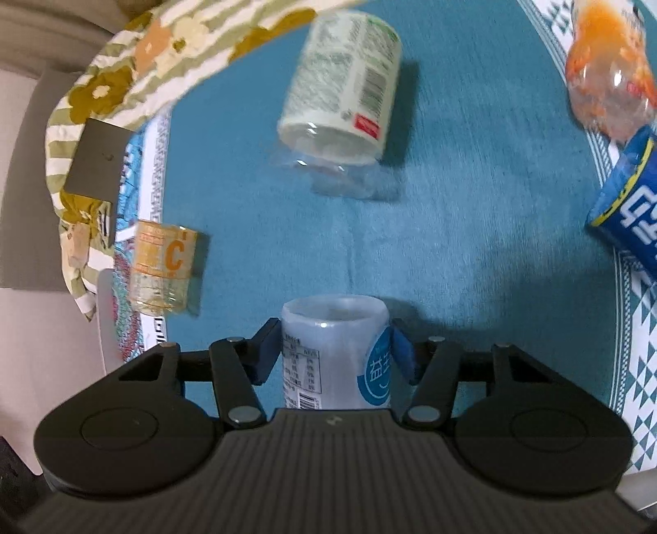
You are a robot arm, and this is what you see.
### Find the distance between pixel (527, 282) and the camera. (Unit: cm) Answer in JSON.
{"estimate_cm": 14.5}

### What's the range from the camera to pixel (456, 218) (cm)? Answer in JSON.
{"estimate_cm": 16.6}

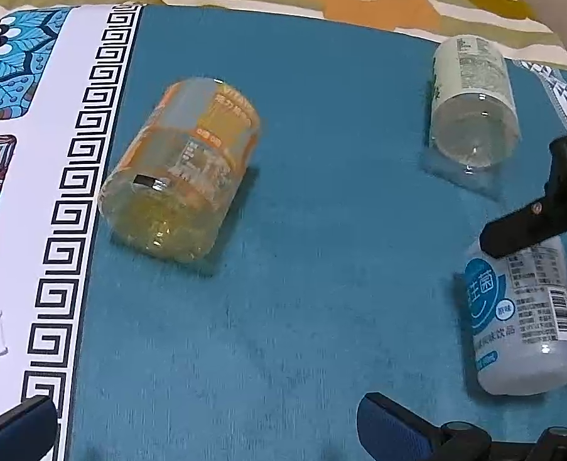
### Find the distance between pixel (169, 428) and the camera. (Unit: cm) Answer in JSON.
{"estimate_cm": 19.2}

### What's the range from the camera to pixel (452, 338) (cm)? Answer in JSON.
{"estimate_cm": 24.4}

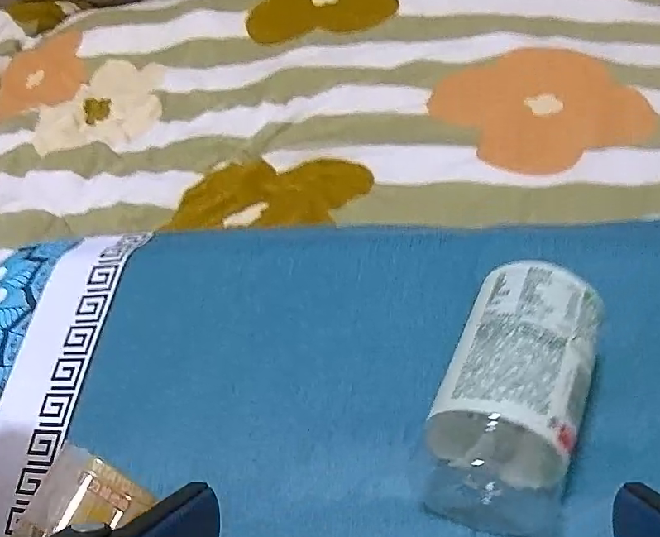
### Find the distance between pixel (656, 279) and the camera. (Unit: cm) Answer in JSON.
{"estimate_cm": 32.1}

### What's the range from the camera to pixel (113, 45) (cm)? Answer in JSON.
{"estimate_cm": 106.2}

